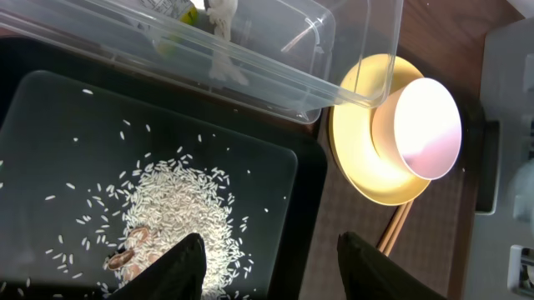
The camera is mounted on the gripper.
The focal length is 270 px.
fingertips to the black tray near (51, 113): left by 7 inches, then up by 0 inches, then forward by 5 inches
